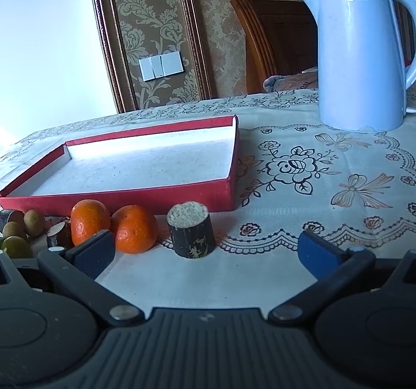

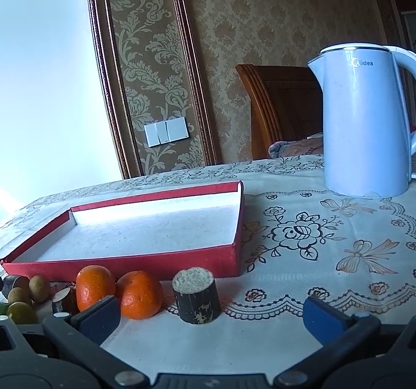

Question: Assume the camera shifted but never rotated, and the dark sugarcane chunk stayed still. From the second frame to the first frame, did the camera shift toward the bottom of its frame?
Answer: yes

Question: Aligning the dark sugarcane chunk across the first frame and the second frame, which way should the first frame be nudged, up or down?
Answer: down

